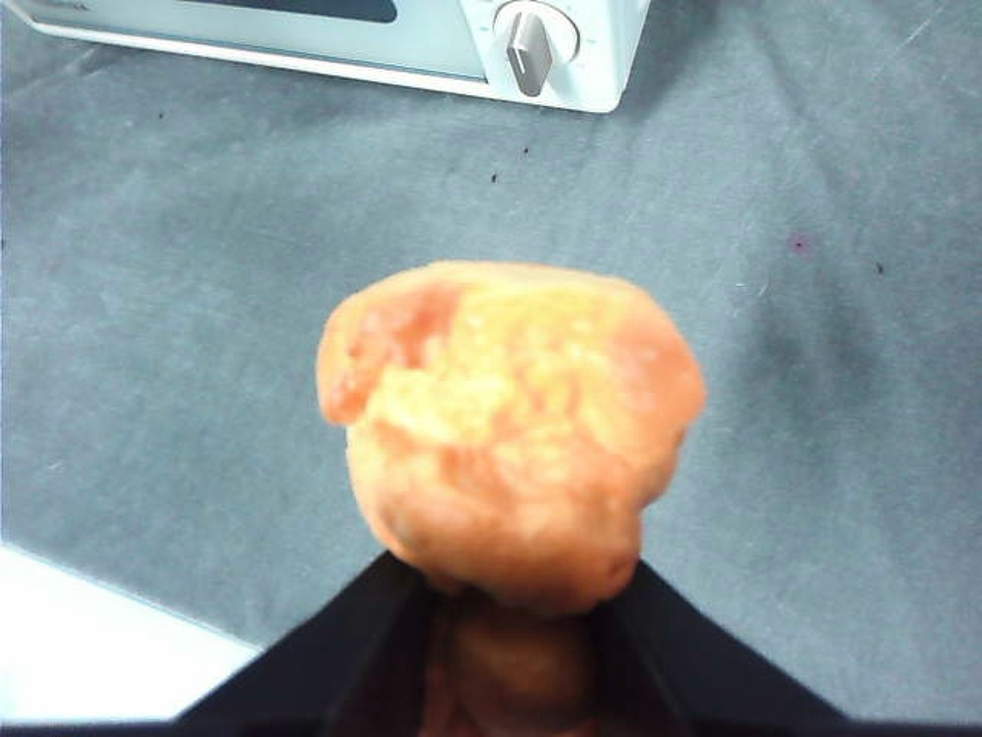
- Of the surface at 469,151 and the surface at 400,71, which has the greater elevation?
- The surface at 400,71
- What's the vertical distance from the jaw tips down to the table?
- 7.8 inches
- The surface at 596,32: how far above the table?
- 3.2 inches
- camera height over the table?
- 12.7 inches
